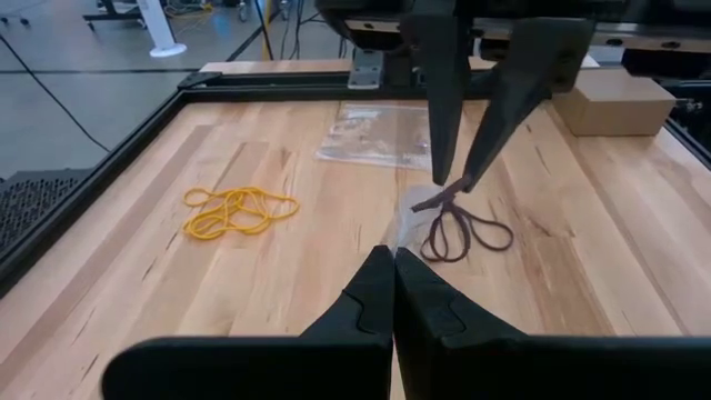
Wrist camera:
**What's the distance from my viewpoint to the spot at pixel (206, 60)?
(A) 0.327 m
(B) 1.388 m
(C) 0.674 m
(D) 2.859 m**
(D)

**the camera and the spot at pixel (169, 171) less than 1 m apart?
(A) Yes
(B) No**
(A)

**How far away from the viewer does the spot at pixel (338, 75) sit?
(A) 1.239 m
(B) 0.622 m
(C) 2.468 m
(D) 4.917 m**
(B)

